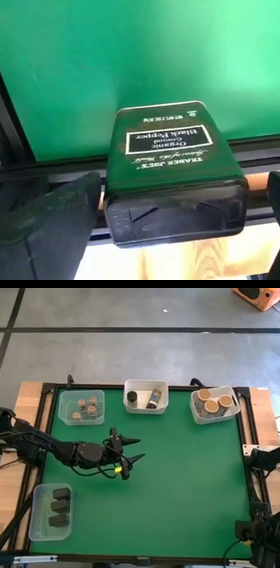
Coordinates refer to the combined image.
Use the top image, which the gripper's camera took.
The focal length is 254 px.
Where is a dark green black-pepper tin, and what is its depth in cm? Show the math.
Position in the image: (173, 175)
Edges: (106, 179), (239, 166)
Size in the image = sqrt((239 - 106)^2 + (179 - 166)^2) = 134 px
Physical size: about 5.5 cm
Depth = focal length * physical size / size in the image = 254 * 5.5 / 134 = 10.4 cm
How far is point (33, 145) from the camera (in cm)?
17.6
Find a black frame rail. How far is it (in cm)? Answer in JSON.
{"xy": [3, 148], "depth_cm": 17.3}
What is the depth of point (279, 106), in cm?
17.1
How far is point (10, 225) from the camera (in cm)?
6.0
